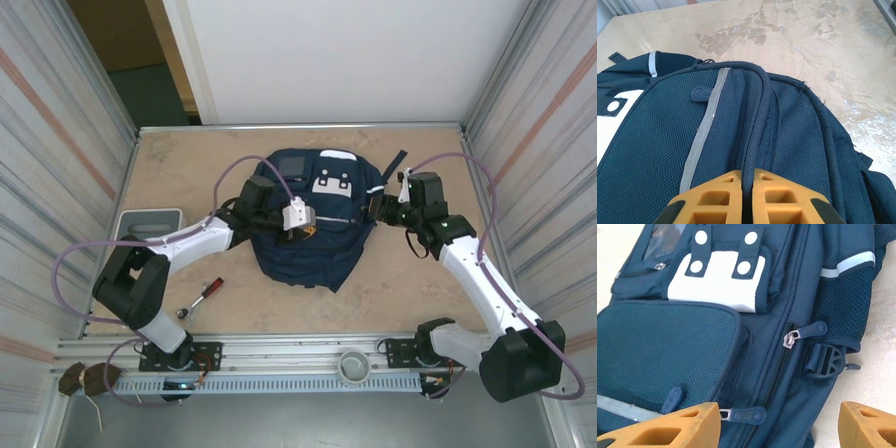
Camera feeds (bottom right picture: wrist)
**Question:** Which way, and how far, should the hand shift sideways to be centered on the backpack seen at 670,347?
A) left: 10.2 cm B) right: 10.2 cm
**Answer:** A

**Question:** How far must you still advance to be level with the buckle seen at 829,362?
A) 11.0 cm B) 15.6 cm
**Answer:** A

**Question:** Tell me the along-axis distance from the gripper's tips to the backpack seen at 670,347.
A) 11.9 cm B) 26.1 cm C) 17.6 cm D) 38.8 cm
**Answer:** A

